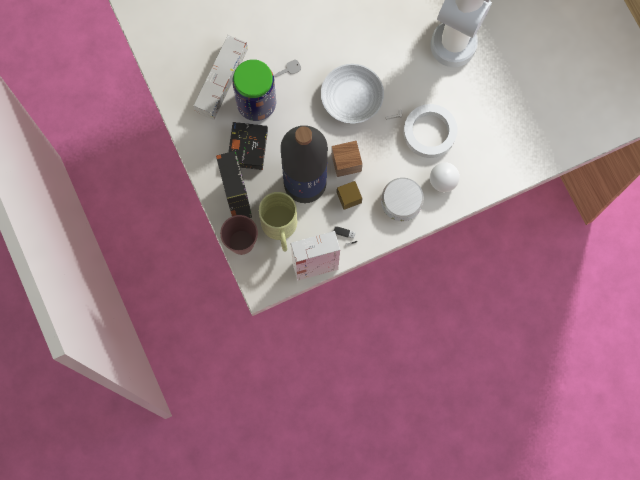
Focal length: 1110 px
Comparing the cup at (239, 234) with the spot at pixel (155, 399), the nearer to the camera is the cup at (239, 234).
Straight-line distance, the box at (220, 77) to the ball at (444, 177): 0.51 metres.
Along the camera's viewing axis, the spot at pixel (530, 410) is 3.10 metres out.
The camera sees the ball at (444, 177) at a depth of 2.23 metres.
The z-distance from the camera to the spot at pixel (341, 118) is 2.30 metres.
Relative to the camera, the box at (220, 77) sits at a depth of 2.30 metres.
From the lens, the spot at pixel (443, 36) is about 2.29 metres away.
From the viewpoint of this photo, the spot at pixel (241, 263) is 2.25 metres away.
